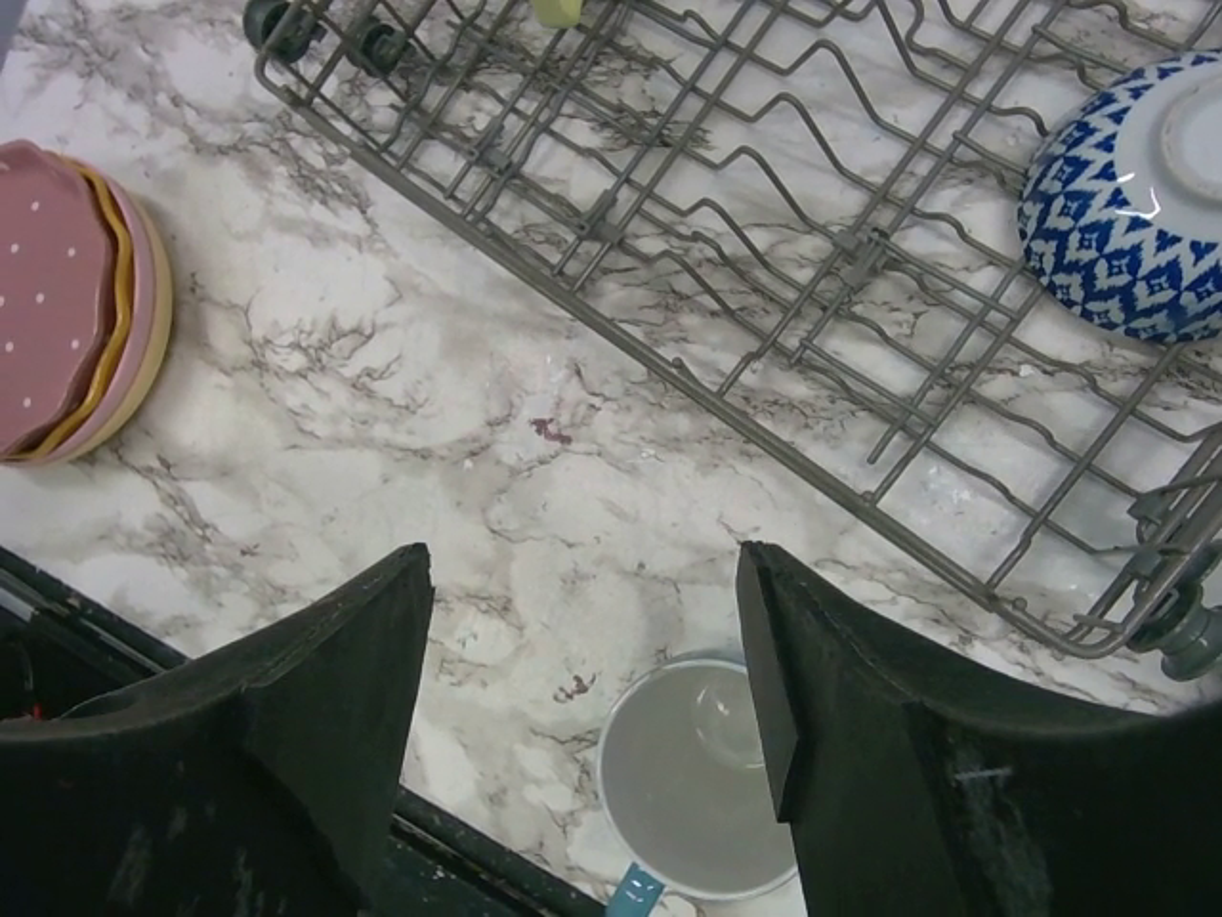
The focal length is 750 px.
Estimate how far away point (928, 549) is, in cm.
30.6
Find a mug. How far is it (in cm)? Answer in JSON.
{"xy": [684, 797], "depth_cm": 30.7}
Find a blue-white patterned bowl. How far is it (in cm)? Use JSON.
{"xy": [1121, 195], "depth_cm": 28.2}
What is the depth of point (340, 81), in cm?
46.3
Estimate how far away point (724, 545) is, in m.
0.367
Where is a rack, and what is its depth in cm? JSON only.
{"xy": [766, 190], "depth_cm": 37.7}
